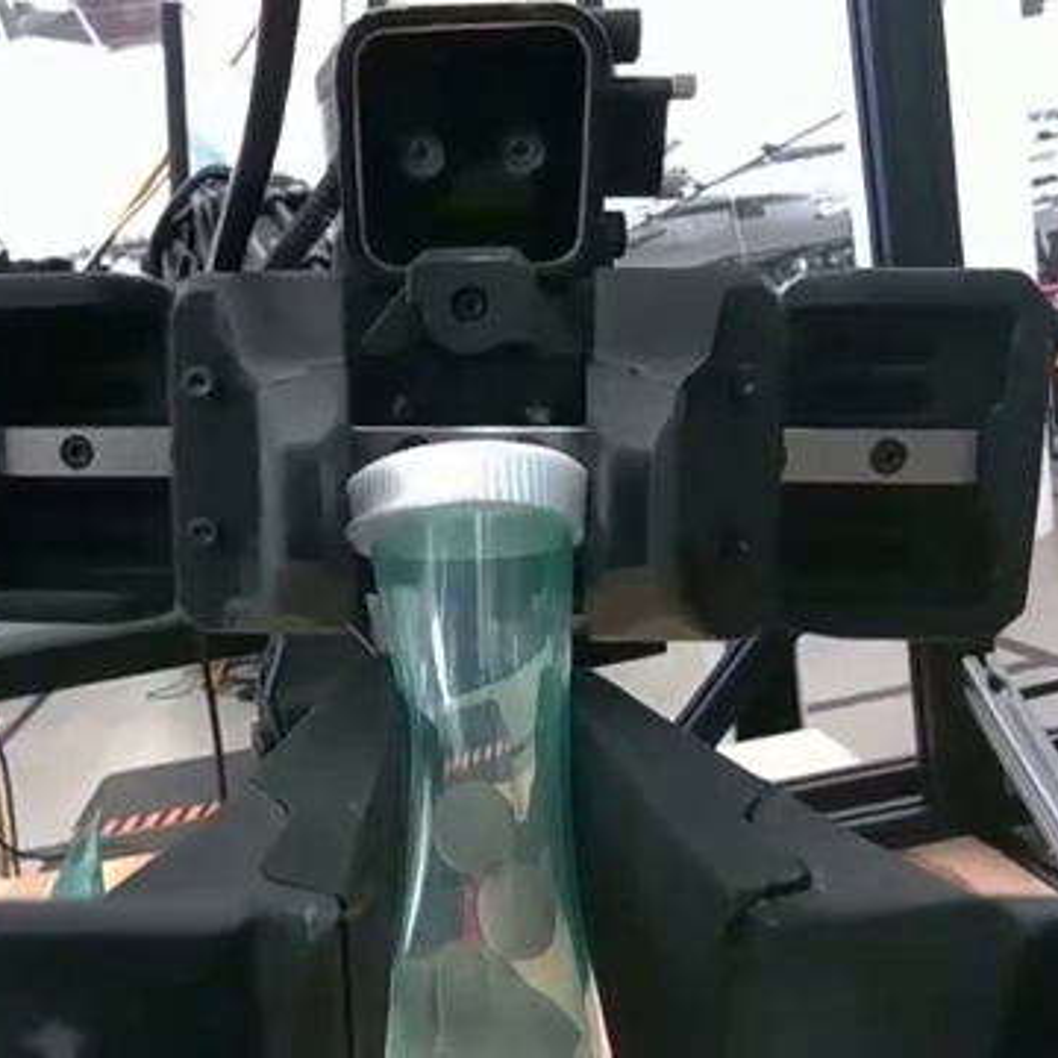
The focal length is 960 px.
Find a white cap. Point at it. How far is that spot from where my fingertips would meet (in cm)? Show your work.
Where the fingertips would meet: pixel (481, 704), depth ≈ 11.0 cm
White cap: pixel (454, 474), depth ≈ 9.2 cm
Forward = object depth − fingertip depth = 9.2 − 11.0 = -1.8 cm
Right of the fingertips ≈ -0.4 cm
Down from the fingertips ≈ -2.5 cm
Distance = √(forward² + right² + down²) = √((-1.8)² + (-0.4)² + (-2.5)²) = 3.1 cm
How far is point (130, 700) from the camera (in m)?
3.746
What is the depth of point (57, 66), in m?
3.716
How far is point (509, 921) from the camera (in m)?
0.087
